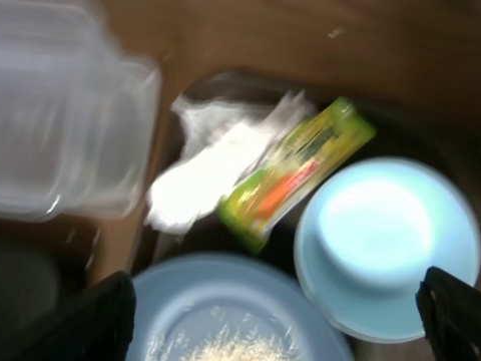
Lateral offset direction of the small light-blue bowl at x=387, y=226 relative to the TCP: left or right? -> Right
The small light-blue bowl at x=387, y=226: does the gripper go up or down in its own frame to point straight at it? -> Down
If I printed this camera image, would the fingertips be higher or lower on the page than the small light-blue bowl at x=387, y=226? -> Lower
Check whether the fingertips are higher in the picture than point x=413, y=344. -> Yes
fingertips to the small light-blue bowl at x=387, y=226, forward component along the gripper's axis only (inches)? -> ~6.0 inches
